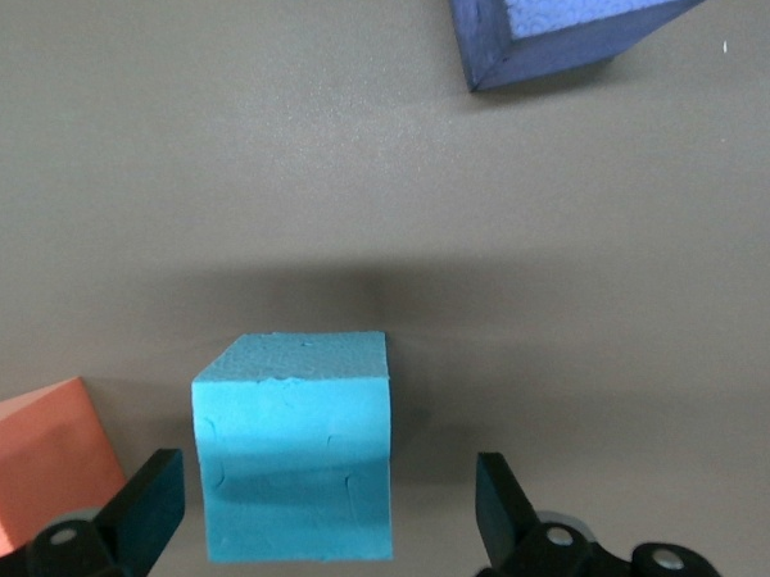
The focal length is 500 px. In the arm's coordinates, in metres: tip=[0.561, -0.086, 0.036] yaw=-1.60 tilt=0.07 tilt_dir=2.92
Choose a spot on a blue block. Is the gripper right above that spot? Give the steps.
Blue block: pixel (531, 19)
Going straight down, the gripper lands at: (332, 462)
Gap right in the image ≈ 0.059 m
Gap up in the image ≈ 0.134 m
Image right, in the arm's axes = (cos(yaw), sin(yaw)) = (cos(-1.60), sin(-1.60)) = (-0.029, -1.000)
Image up, in the arm's axes = (-sin(yaw), cos(yaw)) = (1.000, -0.029)
Move = gap right * image right + gap up * image up = 0.059 * (-0.029, -1.000) + 0.134 * (1.000, -0.029) = (0.132, -0.063) m
New position = tip + move = (0.561, -0.086) + (0.132, -0.063) = (0.693, -0.149) m
Length of the move = sqrt(0.132^2 + (-0.063)^2) = 0.146 m
Lined up (within 0.02 m)? 0.146 >= 0.02, so no
